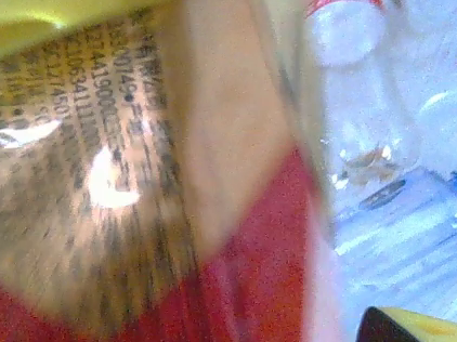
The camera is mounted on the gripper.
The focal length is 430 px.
Q1. how far to the red-capped bottle near [341, 8] from gripper tips in each direction
A1. 113 millimetres to the right, 47 millimetres up, 233 millimetres forward.

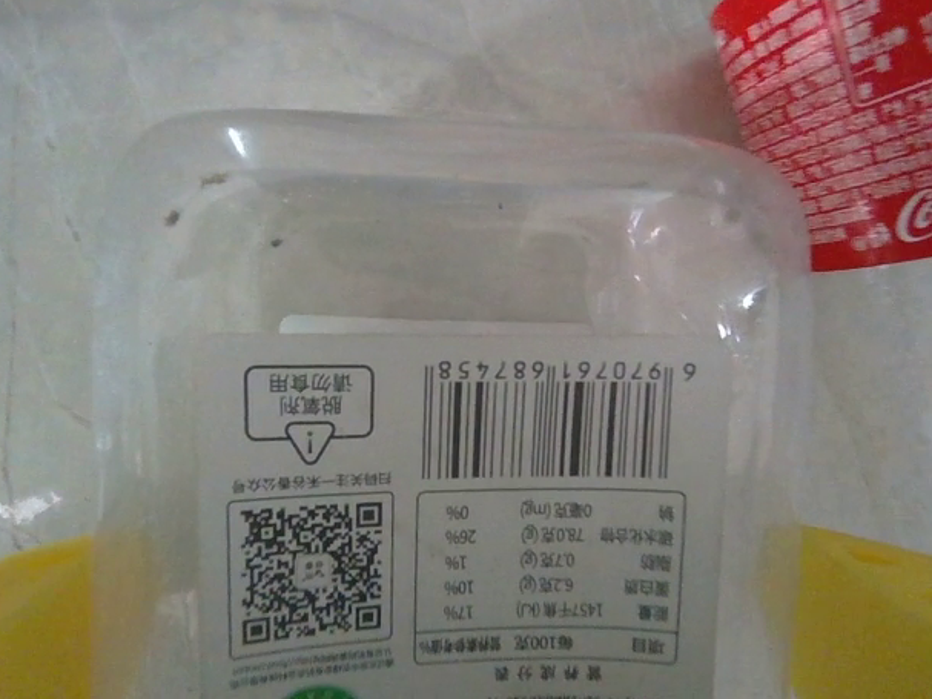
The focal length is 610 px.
Q2. how far to the red-labelled plastic bottle near [828, 100] from gripper tips in each direction
A2. 51 millimetres to the right, 65 millimetres up, 19 millimetres forward.

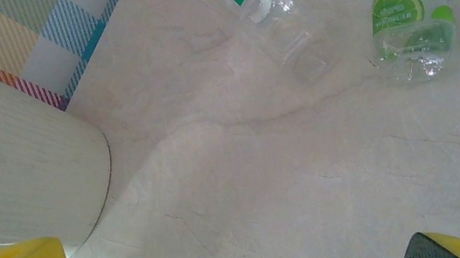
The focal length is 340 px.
Q3. how far to the green label near [413, 1] from gripper tips in each direction
A3. 137 millimetres to the right, 42 millimetres up, 207 millimetres forward.

